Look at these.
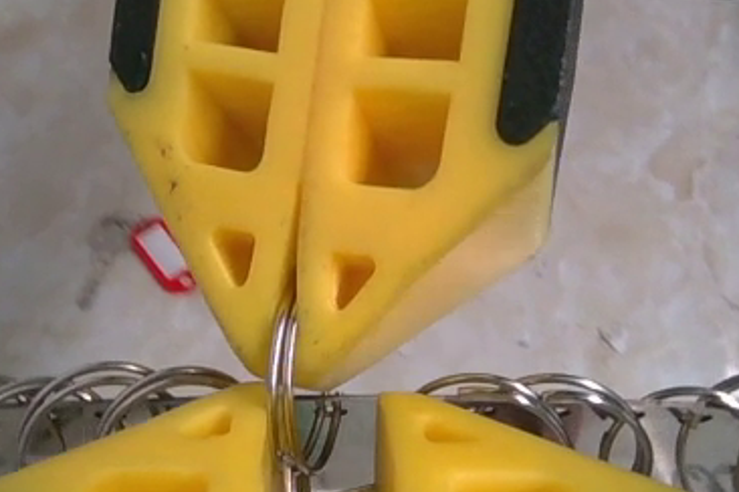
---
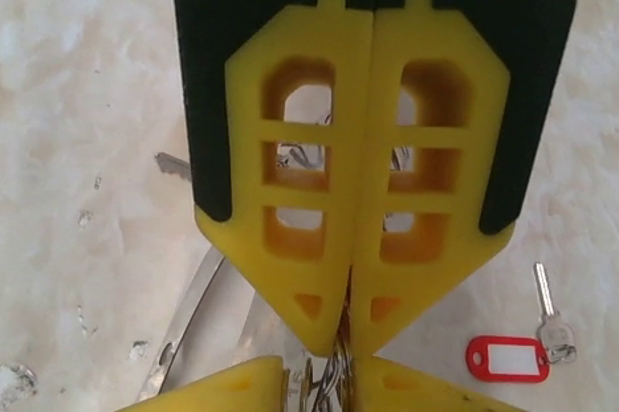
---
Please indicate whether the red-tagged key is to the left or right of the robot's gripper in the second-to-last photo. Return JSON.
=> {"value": "left"}
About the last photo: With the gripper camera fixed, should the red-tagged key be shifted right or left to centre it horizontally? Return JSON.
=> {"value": "left"}
